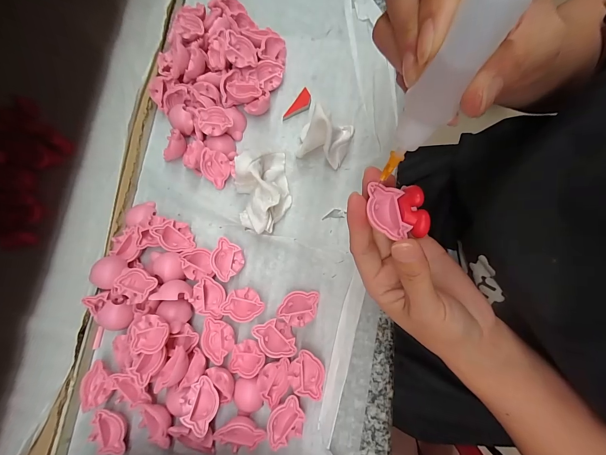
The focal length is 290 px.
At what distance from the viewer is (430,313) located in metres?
0.17

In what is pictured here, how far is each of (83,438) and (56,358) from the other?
71 millimetres

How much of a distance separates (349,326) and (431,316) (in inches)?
3.17

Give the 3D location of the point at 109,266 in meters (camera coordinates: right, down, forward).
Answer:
(-0.167, 0.034, 0.247)

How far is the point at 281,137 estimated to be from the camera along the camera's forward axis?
286mm

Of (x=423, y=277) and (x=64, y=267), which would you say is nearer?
(x=423, y=277)

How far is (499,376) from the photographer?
192mm

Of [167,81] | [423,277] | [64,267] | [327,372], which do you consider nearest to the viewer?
[423,277]

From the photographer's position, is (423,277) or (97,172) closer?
(423,277)

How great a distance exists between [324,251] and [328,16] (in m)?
0.26

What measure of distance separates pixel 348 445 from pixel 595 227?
0.22 meters

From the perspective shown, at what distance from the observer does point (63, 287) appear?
253 millimetres

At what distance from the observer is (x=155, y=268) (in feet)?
0.81

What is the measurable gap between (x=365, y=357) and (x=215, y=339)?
0.12 metres

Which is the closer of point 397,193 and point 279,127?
point 397,193

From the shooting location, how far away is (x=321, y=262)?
0.808ft

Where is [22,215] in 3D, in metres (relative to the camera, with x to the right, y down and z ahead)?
(-0.260, -0.011, 0.266)

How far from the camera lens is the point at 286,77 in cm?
29.9

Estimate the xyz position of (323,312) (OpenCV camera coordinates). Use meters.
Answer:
(0.018, 0.072, 0.244)

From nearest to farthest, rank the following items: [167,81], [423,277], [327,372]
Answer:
[423,277]
[327,372]
[167,81]

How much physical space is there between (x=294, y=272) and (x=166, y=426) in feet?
0.50

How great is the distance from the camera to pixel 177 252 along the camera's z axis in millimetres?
258

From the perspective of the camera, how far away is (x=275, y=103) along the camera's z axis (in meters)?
0.29
